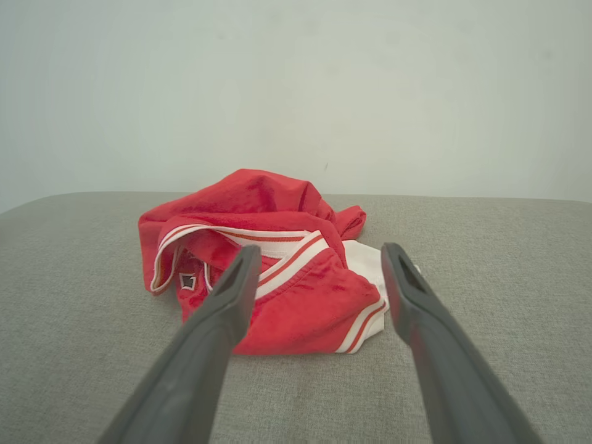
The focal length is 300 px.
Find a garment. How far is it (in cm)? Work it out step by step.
Location: (321, 303)
Edge pixels: (261, 171), (265, 354)
Apparent span = √((265 − 261)² + (354 − 171)²) = 183 px
Actual span ≈ 14.3 cm
Distance = focal length × actual span / apparent span = 300 × 14.3 / 183 = 23.4 cm
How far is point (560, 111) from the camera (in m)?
0.540
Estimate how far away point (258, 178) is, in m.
0.248
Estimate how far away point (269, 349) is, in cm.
21.5
